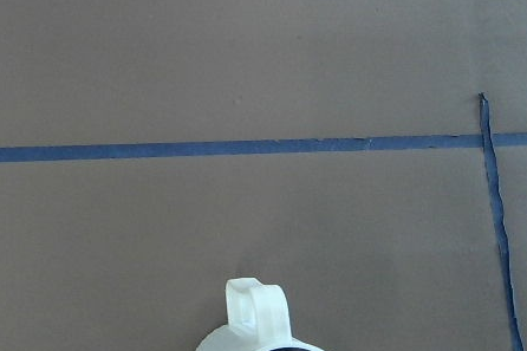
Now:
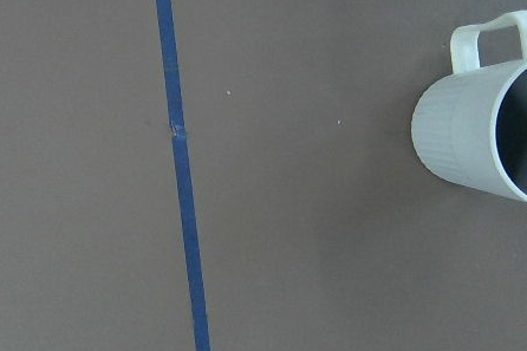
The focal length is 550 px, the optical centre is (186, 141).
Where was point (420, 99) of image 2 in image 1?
[196, 350]
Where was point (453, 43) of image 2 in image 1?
[228, 294]
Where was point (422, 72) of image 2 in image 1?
[202, 317]
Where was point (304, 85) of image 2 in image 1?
[75, 327]
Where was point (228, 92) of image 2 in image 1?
out of view
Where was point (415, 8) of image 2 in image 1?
[198, 250]
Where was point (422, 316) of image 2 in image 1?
out of view
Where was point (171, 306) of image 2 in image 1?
out of view
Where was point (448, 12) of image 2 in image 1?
[231, 255]
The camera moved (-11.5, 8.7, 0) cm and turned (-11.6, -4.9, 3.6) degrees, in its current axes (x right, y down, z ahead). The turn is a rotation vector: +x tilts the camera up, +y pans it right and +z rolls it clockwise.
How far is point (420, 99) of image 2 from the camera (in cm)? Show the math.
Match in image 1: (196, 350)
Lens distortion: small
With the camera's turn undone = (196, 350) rotated by (11.6, 4.9, -3.6) degrees = (251, 229)
Parallax in x = 251 - 420 = -169 px
Pixels from centre = 251 - 186 = 65 px
Depth = (focal length * move right - pixels from centre * move ahead) / parallax = (550 * (-11.5) - 65 * 0) / (-169) = (-6325 - 0) / (-169) = -6325 / (-169) = 37.4 cm
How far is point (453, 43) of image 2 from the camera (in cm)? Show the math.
Match in image 1: (228, 294)
Lens distortion: small
With the camera's turn undone = (228, 294) rotated by (11.6, 4.9, -3.6) degrees = (280, 176)
Parallax in x = 280 - 453 = -173 px
Pixels from centre = 280 - 186 = 94 px
Depth = (focal length * move right - pixels from centre * move ahead) / parallax = (550 * (-11.5) - 94 * 0) / (-173) = (-6325 - 0) / (-173) = -6325 / (-173) = 36.6 cm
